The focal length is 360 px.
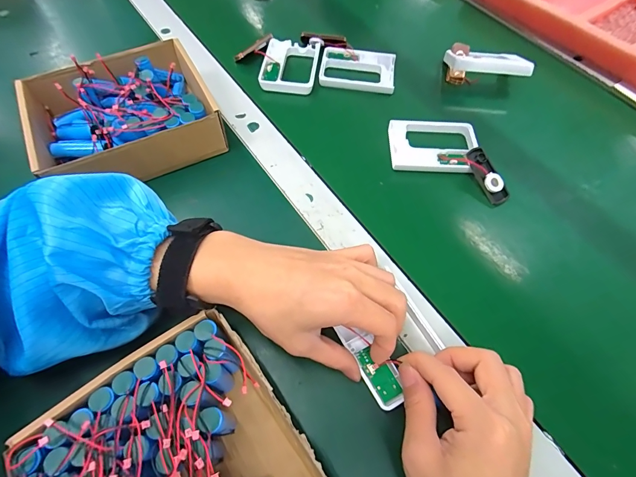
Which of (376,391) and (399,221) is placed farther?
(399,221)

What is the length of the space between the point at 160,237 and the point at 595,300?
0.393 m

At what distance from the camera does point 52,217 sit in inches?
7.88

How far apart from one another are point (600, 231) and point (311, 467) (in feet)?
1.165

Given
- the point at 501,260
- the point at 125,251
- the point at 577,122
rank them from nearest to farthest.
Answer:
the point at 125,251 < the point at 501,260 < the point at 577,122

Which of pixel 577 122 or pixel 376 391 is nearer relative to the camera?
pixel 376 391

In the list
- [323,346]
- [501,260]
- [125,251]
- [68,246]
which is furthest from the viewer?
[501,260]

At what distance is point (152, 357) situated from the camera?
230 millimetres

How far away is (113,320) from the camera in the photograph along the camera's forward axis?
24.9 cm

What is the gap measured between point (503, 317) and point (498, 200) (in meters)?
0.119

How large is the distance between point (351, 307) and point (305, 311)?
0.095ft

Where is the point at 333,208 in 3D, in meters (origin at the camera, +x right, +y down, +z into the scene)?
(0.015, -0.030, 0.352)

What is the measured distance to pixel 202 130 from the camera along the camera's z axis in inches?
13.45

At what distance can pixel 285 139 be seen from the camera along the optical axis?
1.318ft

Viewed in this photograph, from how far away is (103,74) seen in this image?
1.269 ft

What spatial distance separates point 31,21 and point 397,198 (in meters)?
0.580

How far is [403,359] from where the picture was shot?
0.259m

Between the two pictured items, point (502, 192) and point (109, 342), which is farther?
point (502, 192)

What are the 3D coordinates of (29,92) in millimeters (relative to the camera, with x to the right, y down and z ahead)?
(-293, -148, 361)

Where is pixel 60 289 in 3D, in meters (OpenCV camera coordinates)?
(-0.151, 0.030, 0.208)

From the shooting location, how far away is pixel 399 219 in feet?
1.211

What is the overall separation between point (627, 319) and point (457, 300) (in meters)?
0.152

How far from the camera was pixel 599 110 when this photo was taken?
1.489ft
